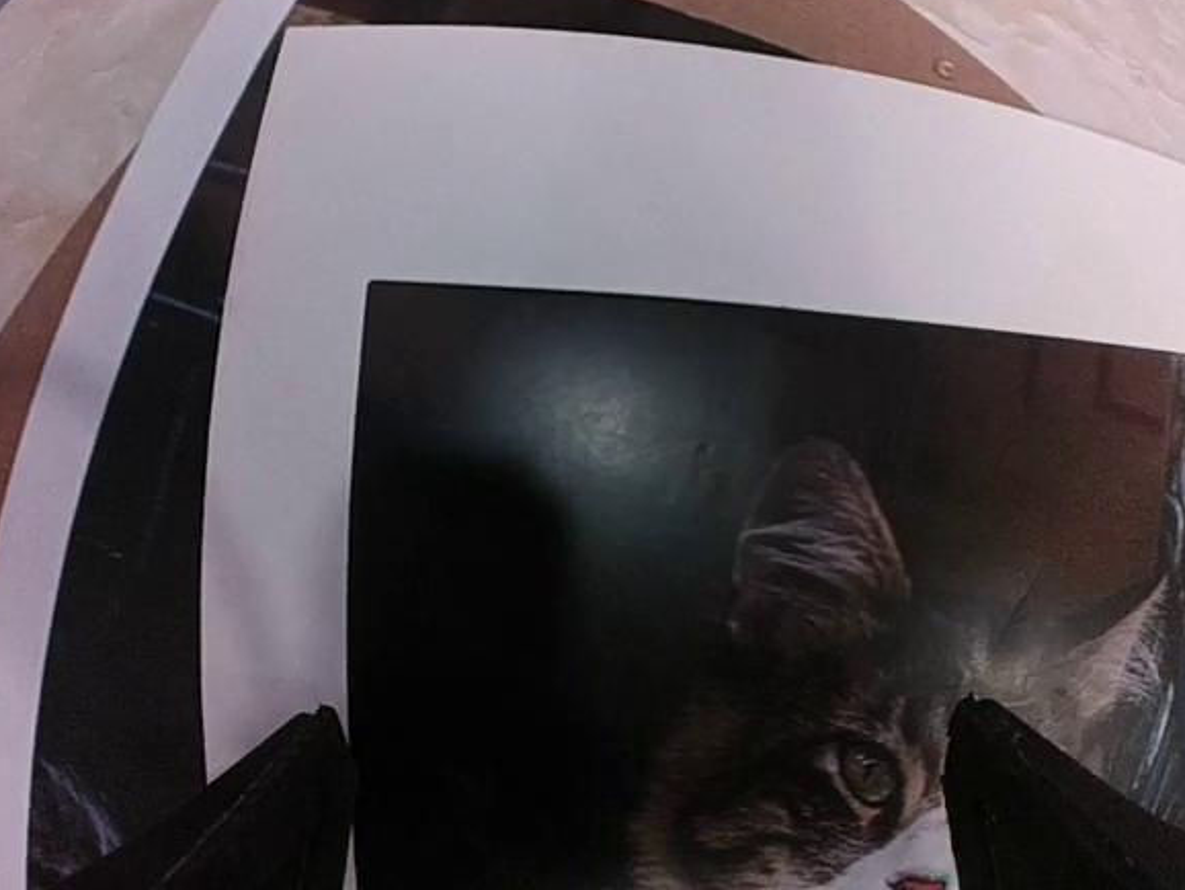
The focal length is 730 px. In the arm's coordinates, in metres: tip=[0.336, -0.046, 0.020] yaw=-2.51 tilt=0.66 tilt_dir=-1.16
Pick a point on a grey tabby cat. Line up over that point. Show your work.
Grey tabby cat: at (794, 778)
Spot straight below the gripper: (633, 738)
Gap right in the picture ≈ 0.027 m
Gap up in the picture ≈ -0.009 m
Picture right, in the arm's axes = (cos(yaw), sin(yaw)) = (cos(-2.51), sin(-2.51)) = (-0.807, -0.590)
Picture up, in the arm's axes = (-sin(yaw), cos(yaw)) = (0.590, -0.807)
Move = gap right × picture right + gap up × picture up = 0.027 × (-0.807, -0.590) + (-0.009) × (0.590, -0.807) = (-0.027, -0.009) m
New position = tip + move = (0.336, -0.046) + (-0.027, -0.009) = (0.309, -0.055) m
Length of the move = √((-0.027)² + (-0.009)²) = 0.028 m
Lined up already (within 0.02 m)? 0.028 ≥ 0.02, so no
